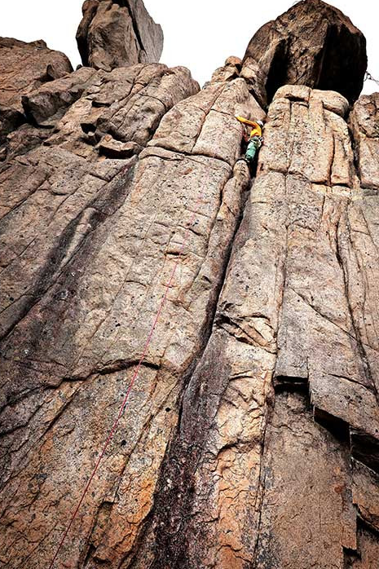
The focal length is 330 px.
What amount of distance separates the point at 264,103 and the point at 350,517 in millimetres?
16398

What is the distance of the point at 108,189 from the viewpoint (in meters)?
10.1

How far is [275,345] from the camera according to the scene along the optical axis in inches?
280

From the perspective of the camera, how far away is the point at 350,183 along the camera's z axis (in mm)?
10598

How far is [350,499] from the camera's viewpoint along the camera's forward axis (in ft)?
17.9

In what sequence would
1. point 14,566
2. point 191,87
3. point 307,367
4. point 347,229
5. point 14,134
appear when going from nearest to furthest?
1. point 14,566
2. point 307,367
3. point 347,229
4. point 14,134
5. point 191,87

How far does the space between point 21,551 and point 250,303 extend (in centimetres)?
589

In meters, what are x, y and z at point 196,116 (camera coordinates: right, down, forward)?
(0.29, -6.53, 12.63)

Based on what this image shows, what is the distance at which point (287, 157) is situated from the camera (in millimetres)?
11298

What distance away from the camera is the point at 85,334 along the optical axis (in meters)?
7.43

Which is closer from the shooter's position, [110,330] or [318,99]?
[110,330]

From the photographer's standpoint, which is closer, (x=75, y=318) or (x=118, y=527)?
(x=118, y=527)

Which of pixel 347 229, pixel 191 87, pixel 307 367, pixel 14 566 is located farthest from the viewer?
pixel 191 87

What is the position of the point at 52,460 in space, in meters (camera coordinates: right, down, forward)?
(-2.37, 3.03, 5.88)

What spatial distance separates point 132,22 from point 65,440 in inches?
909

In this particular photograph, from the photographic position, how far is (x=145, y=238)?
9084 mm

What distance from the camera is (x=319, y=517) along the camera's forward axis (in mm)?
5277

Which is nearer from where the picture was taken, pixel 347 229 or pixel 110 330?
pixel 110 330

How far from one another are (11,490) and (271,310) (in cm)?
592

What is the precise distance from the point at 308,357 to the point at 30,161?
32.7ft

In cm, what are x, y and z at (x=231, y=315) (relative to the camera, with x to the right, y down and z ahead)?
(97, 69, 757)

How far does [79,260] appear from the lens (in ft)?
28.2

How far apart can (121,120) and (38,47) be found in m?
8.11
